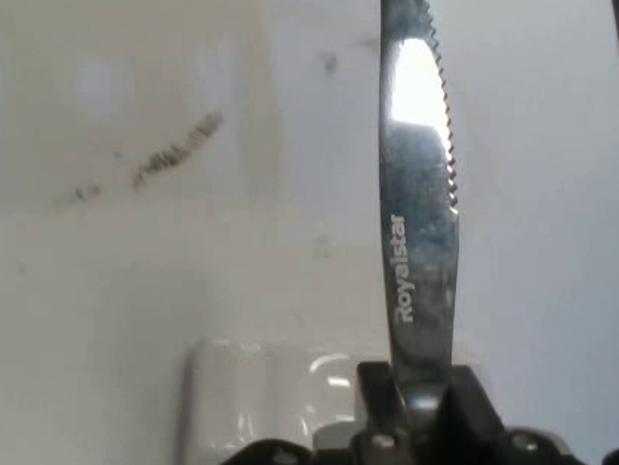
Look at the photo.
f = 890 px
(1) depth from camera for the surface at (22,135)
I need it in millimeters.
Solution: 331 mm.
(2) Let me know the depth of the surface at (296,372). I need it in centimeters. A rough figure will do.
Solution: 30 cm.
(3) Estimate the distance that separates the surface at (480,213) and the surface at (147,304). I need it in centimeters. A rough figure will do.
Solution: 13 cm.
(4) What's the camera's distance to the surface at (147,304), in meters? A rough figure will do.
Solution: 0.31 m.
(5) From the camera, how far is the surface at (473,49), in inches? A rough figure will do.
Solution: 15 in.
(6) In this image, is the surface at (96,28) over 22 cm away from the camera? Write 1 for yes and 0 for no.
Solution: 1
